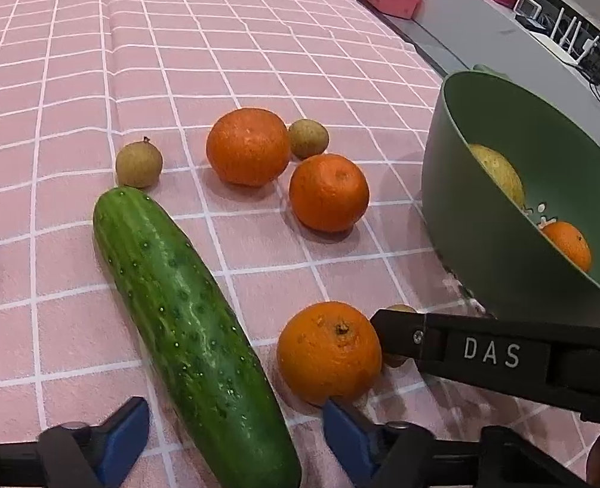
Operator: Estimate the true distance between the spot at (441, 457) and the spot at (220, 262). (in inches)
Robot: That's roughly 6.1 inches.
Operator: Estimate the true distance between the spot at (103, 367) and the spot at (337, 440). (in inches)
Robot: That's roughly 4.0 inches.
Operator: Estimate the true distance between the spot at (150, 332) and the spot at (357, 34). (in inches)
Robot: That's roughly 17.0 inches.
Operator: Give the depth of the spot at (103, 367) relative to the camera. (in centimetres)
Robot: The camera is 16.6 centimetres from the spot at (103, 367).
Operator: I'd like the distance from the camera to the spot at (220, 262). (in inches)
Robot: The depth is 8.6 inches.
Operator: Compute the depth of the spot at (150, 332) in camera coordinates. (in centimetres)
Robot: It's about 15.9 centimetres away.
